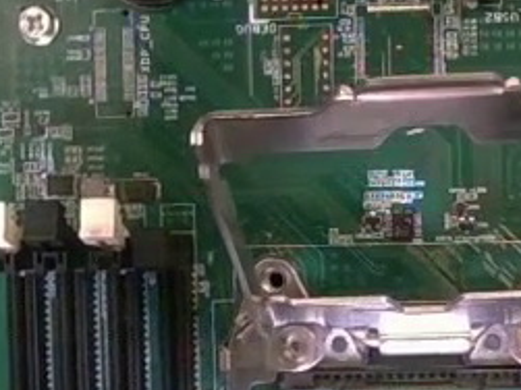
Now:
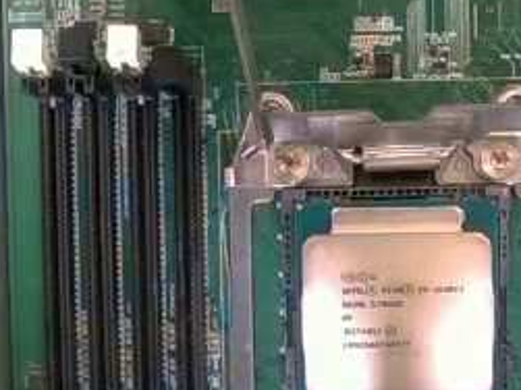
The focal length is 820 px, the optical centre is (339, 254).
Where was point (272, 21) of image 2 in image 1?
[275, 175]
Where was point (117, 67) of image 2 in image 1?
[92, 244]
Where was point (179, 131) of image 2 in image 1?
[167, 304]
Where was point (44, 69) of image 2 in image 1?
[9, 244]
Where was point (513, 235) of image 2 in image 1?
out of view
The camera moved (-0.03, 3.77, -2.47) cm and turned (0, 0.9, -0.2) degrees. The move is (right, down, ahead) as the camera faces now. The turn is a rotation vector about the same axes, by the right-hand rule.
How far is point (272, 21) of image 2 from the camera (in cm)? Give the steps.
Match in image 1: (275, 175)
Lens distortion: small
With the camera's turn undone = (275, 175) rotated by (0, -0.9, 0.2) degrees = (262, 175)
Shift in y = 175 - 21 = 154 px
Pixels from centre = 175 - 254 = -79 px
Depth = (focal length * move down - pixels from centre * move ahead) / shift = (820 * 3.77 - (-79) * (-2.47)) / 154 = (3091.4 - 195.13) / 154 = 2896.27 / 154 = 18.8 cm
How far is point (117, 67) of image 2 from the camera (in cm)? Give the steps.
Match in image 1: (92, 244)
Lens distortion: small
With the camera's turn undone = (92, 244) rotated by (0, -0.9, 0.2) degrees = (78, 243)
Shift in y = 243 - 67 = 176 px
Pixels from centre = 243 - 254 = -11 px
Depth = (focal length * move down - pixels from centre * move ahead) / shift = (820 * 3.77 - (-11) * (-2.47)) / 176 = (3091.4 - 27.17) / 176 = 3064.23 / 176 = 17.4 cm
